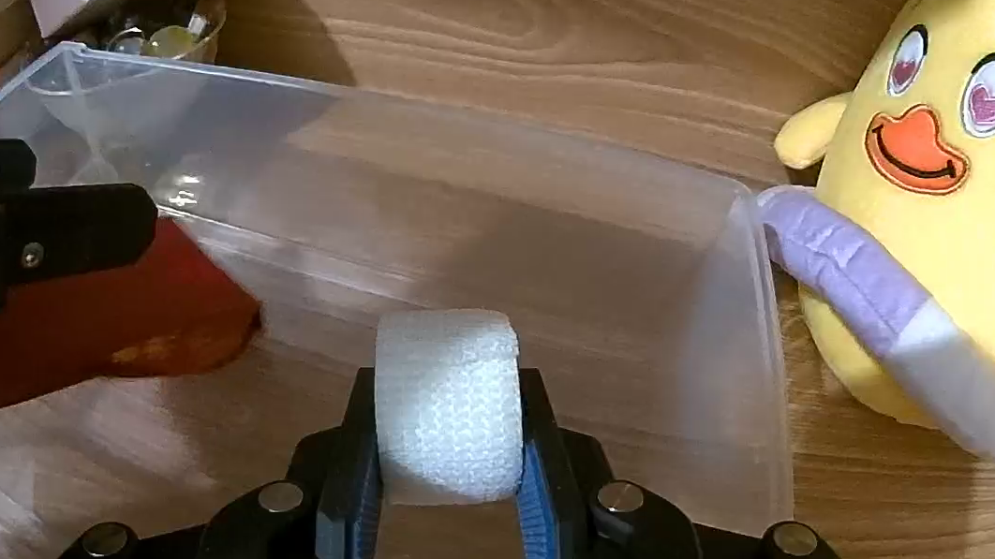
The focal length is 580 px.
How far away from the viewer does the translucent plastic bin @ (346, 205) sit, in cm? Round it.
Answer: roughly 20 cm
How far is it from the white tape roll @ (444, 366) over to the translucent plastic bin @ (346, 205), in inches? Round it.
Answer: roughly 4 in
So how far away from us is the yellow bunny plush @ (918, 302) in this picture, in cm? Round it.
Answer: roughly 12 cm
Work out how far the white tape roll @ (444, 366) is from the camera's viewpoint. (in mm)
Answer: roughly 101 mm
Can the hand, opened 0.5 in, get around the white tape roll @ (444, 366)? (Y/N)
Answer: N
